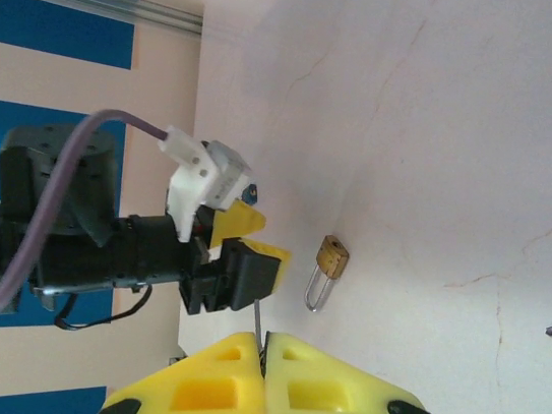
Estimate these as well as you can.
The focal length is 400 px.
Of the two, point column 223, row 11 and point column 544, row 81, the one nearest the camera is point column 544, row 81.
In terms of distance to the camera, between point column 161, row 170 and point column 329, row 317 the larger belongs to point column 161, row 170.
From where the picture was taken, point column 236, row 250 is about 0.31m away.
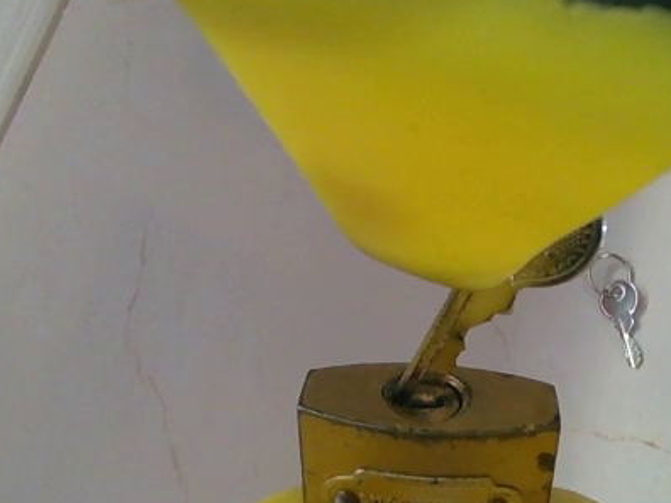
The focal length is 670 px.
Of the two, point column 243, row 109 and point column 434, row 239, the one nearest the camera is point column 434, row 239.
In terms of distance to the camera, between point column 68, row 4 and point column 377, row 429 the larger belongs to point column 68, row 4.
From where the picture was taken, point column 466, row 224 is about 0.05m away.
